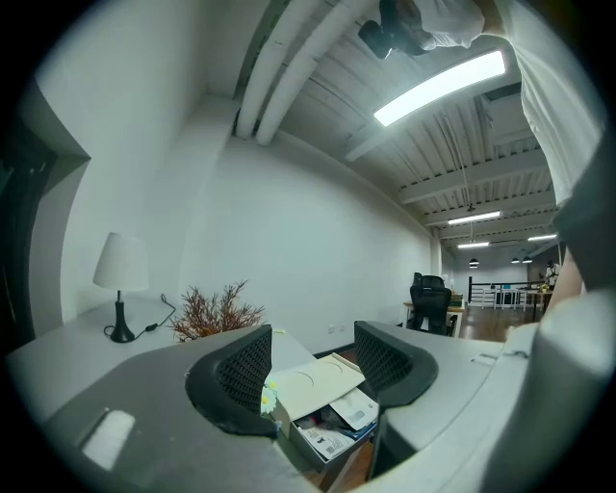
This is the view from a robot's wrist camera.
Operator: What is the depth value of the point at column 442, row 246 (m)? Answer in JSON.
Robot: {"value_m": 4.25}
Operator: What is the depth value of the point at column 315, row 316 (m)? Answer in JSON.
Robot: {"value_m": 1.53}
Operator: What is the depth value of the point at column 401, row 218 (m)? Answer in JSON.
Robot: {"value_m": 2.75}
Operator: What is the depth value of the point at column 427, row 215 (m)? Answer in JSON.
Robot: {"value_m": 3.40}
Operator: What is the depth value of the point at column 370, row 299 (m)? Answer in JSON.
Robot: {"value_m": 2.04}
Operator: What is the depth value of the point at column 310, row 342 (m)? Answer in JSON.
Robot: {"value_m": 1.48}
